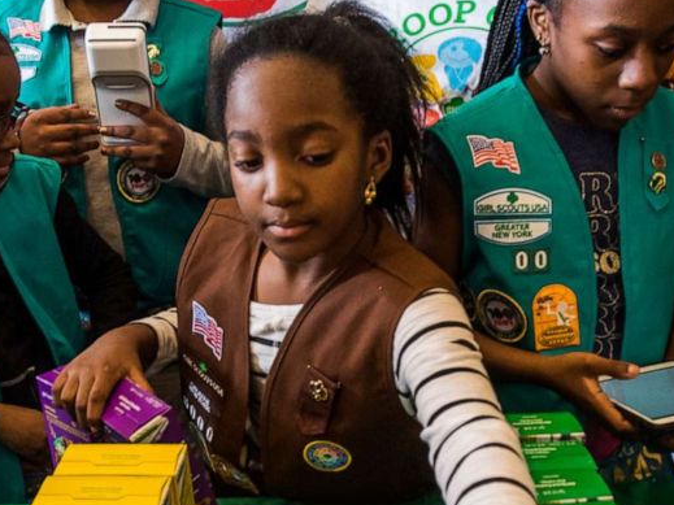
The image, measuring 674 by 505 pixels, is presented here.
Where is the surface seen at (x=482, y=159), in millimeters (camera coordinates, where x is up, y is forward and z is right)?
(150, 1539, 236)

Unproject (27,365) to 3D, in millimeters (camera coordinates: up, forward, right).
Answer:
(-209, 1763, -568)

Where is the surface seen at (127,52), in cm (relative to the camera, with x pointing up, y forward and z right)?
(35, 170, -37)

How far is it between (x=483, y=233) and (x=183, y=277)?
49 cm

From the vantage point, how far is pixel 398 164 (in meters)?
1.58

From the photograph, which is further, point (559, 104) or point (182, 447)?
point (559, 104)

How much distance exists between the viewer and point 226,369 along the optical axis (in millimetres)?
1460

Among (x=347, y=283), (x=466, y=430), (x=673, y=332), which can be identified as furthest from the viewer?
(x=673, y=332)

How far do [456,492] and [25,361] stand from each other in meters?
0.97

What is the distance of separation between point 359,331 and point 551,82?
22.0 inches

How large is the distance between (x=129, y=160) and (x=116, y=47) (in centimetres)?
29

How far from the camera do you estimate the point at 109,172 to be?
82.9 inches

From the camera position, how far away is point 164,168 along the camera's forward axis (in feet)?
6.07

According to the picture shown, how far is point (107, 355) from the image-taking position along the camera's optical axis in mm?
1453

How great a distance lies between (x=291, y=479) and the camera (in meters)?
1.44

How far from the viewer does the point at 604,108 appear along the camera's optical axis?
149 centimetres

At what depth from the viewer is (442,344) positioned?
126 centimetres

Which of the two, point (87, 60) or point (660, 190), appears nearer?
point (660, 190)

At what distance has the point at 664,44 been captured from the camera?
4.75ft

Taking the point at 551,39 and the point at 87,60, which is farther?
the point at 87,60

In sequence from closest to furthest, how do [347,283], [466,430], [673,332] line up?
[466,430] → [347,283] → [673,332]

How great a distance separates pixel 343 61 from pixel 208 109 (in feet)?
2.45

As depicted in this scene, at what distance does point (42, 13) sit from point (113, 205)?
46 cm
